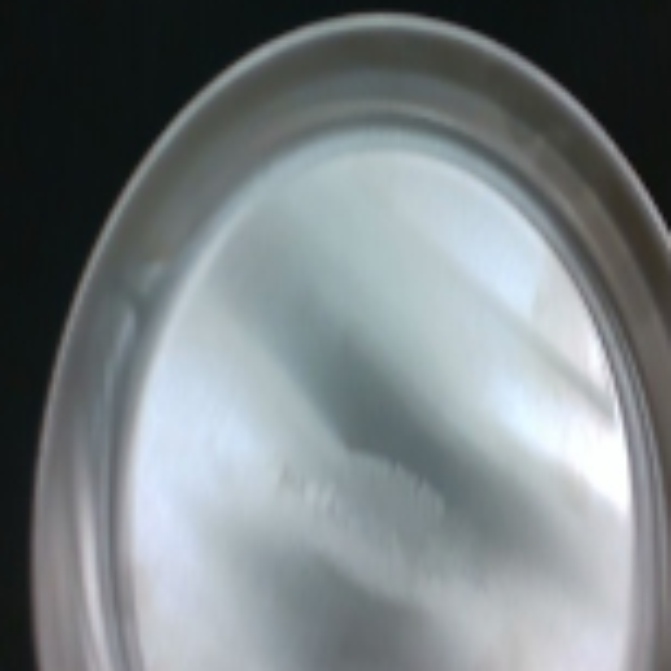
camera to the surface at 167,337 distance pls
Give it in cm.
26.8
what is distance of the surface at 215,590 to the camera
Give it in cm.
26.6
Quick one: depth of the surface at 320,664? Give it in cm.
26.7
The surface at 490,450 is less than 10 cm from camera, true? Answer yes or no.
No.
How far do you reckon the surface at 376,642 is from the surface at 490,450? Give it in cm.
4.3
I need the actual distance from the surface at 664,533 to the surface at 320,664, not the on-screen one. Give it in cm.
8.8
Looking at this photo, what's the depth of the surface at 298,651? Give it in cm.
26.6
